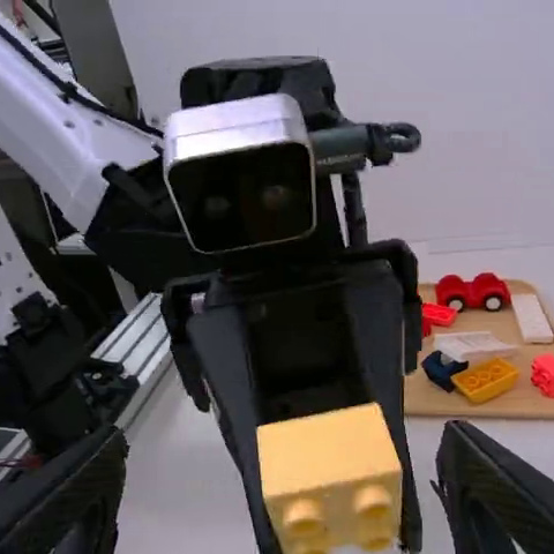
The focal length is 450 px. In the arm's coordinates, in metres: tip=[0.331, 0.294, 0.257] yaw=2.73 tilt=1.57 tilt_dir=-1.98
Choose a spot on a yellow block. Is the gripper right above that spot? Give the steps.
Yellow block: pixel (330, 466)
Going straight down, the gripper lands at: (296, 494)
Offset right in the image ≈ 0.009 m
Offset up in the image ≈ 0.005 m
Image right, in the arm's axes = (cos(yaw), sin(yaw)) = (cos(2.73), sin(2.73)) = (-0.916, 0.400)
Image up, in the arm's axes = (-sin(yaw), cos(yaw)) = (-0.400, -0.916)
Move = offset right · image right + offset up · image up = 0.009 · (-0.916, 0.400) + 0.005 · (-0.400, -0.916) = (-0.010, -0.001) m
Goal = tip + move = (0.331, 0.294) + (-0.010, -0.001) = (0.321, 0.293) m
Distance to move = √((-0.010)² + (-0.001)²) = 0.010 m
Lined up (within 0.02 m)? 0.010 < 0.02, so yes
